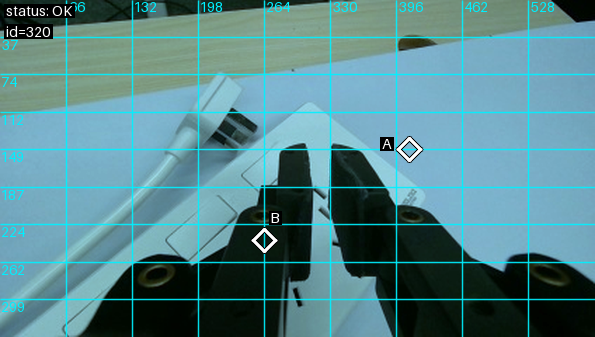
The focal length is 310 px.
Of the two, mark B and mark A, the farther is mark A.
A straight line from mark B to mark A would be 161 mm long.
